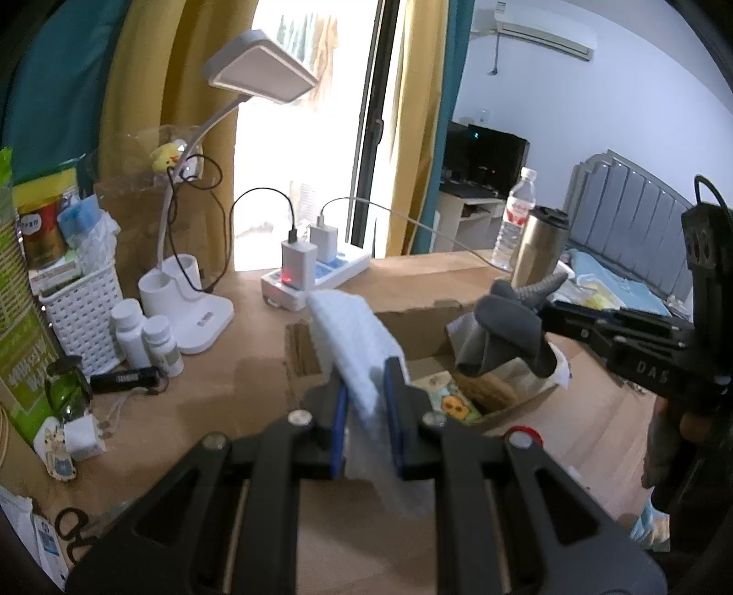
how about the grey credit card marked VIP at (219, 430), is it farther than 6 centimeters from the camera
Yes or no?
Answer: no grey credit card marked VIP in view
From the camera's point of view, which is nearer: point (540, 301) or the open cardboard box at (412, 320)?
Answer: point (540, 301)
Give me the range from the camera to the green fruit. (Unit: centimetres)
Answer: not found
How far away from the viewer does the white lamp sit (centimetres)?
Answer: around 30.5 centimeters
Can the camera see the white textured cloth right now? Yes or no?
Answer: yes
